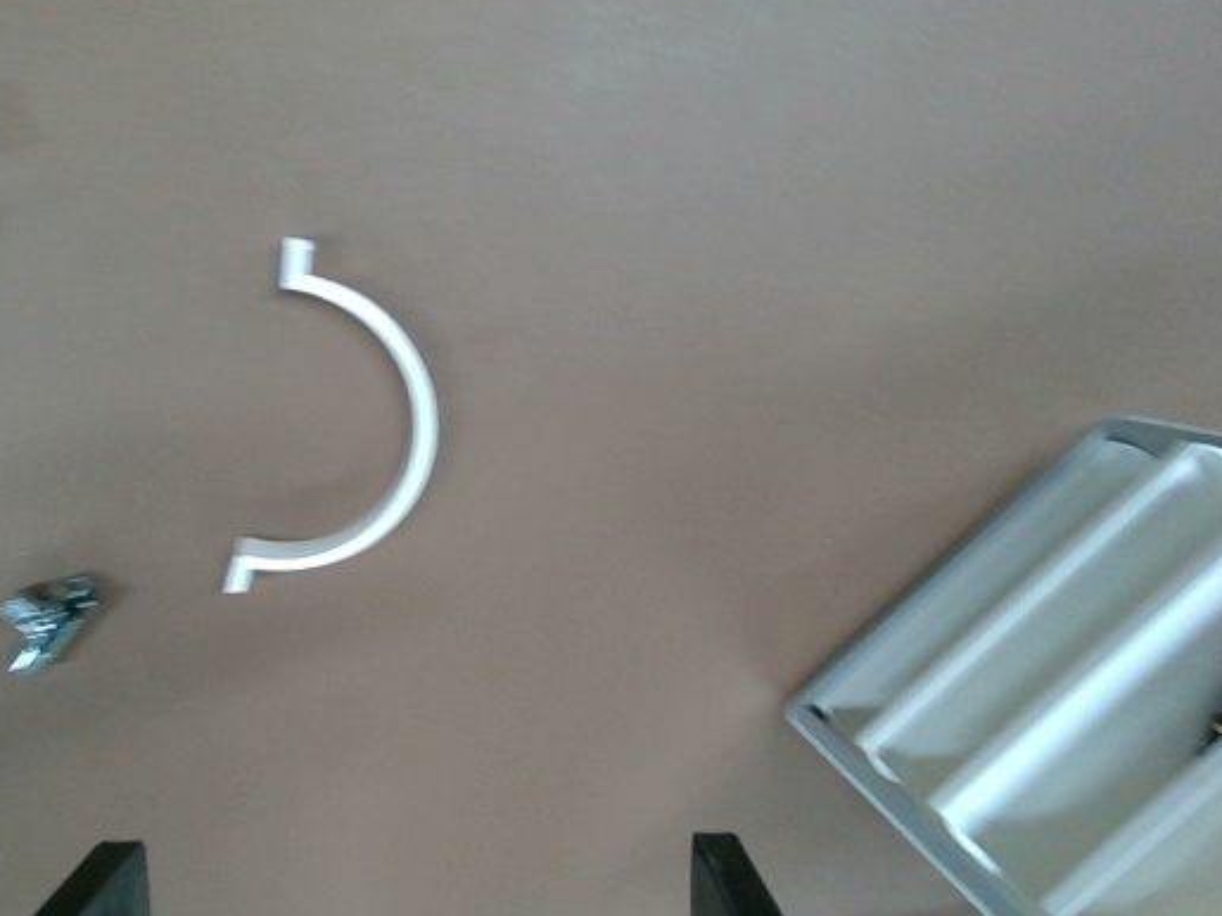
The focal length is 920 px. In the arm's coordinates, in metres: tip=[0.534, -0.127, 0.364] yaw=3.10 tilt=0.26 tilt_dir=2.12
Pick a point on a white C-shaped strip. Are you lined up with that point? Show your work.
White C-shaped strip: at (255, 554)
Going straight down, the gripper lands at: (367, 429)
Error right in the image ≈ -0.066 m
Error up in the image ≈ -0.066 m
Image right, in the arm's axes = (cos(yaw), sin(yaw)) = (cos(3.10), sin(3.10)) = (-0.999, 0.042)
Image up, in the arm's axes = (-sin(yaw), cos(yaw)) = (-0.042, -0.999)
Move = error right * image right + error up * image up = -0.066 * (-0.999, 0.042) + (-0.066) * (-0.042, -0.999) = (0.069, 0.063) m
Goal = tip + move = (0.534, -0.127) + (0.069, 0.063) = (0.603, -0.064) m
Distance to move = sqrt(0.069^2 + 0.063^2) = 0.093 m
Lined up (within 0.02 m)? 0.093 >= 0.02, so no
